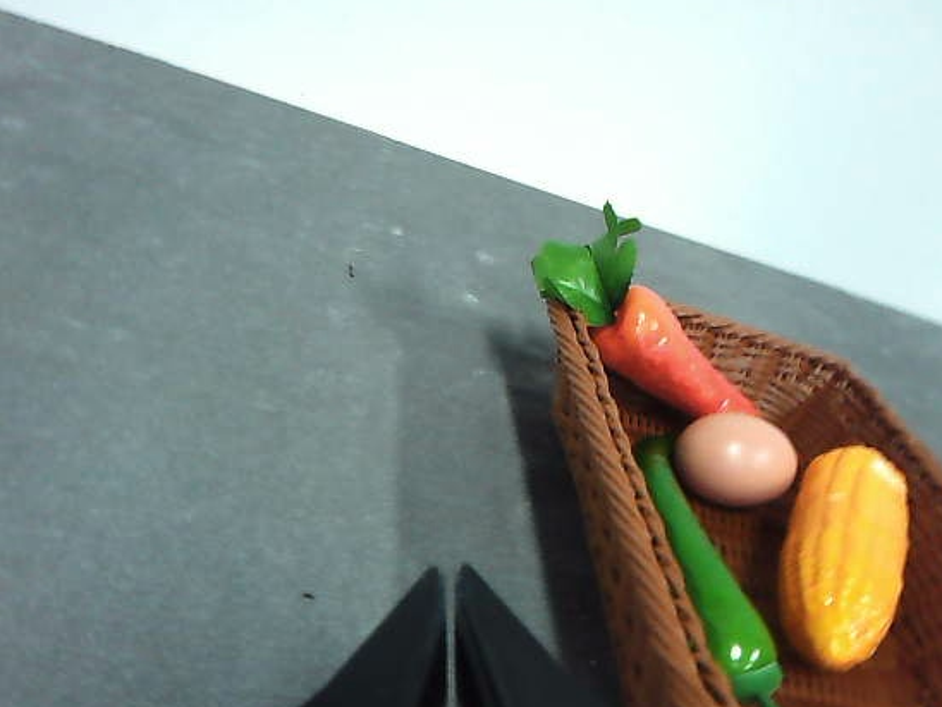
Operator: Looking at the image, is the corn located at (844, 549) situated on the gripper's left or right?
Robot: It's right for the corn located at (844, 549).
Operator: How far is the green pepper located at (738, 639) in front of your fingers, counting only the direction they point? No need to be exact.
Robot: The green pepper located at (738, 639) is 11 centimetres ahead.
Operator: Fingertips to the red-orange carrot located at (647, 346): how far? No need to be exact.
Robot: 28 centimetres in a straight line.
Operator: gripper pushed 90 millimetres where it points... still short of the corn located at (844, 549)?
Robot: yep
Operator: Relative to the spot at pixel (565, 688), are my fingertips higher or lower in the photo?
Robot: The fingertips are higher in the photo.
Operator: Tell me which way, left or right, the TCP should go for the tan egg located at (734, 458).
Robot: Right, as far as I can tell.
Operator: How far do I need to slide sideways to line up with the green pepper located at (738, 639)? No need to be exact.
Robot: 9 centimetres right or so.
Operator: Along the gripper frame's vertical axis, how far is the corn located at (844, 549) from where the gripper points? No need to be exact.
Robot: The gripper's vertical error to the corn located at (844, 549), expressed in its own frame, is 9 centimetres down.
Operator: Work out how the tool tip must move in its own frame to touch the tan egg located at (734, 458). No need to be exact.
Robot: Measured from the fingertips in the gripper's frame, the tan egg located at (734, 458) lies 13 centimetres right, 8 centimetres down and 22 centimetres forward.
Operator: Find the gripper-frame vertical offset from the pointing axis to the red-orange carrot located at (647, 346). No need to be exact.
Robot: In gripper coordinates, the vertical correction needed to align with the red-orange carrot located at (647, 346) is 4 centimetres down.
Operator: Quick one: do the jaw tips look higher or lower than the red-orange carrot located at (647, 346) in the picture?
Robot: The jaw tips are lower in the picture.
